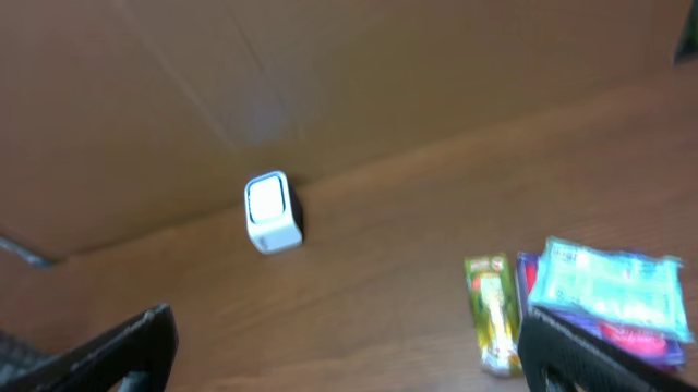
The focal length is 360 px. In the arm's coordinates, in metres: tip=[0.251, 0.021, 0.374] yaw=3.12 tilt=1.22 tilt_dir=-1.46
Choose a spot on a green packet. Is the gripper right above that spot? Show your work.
Green packet: at (488, 271)
Going straight down, the gripper lands: below the image
Gap right in the image ≈ 0.067 m
Gap up in the image ≈ 0.201 m
Image right, in the arm's axes = (cos(yaw), sin(yaw)) = (cos(3.12), sin(3.12)) = (-1.000, 0.022)
Image up, in the arm's axes = (-sin(yaw), cos(yaw)) = (-0.022, -1.000)
Move = gap right × image right + gap up × image up = 0.067 × (-1.000, 0.022) + 0.201 × (-0.022, -1.000) = (-0.071, -0.200) m
New position = tip + move = (0.251, 0.021) + (-0.071, -0.200) = (0.180, -0.179) m
Distance to move = √((-0.071)² + (-0.200)²) = 0.212 m
Lined up (within 0.02 m)? 0.212 ≥ 0.02, so no
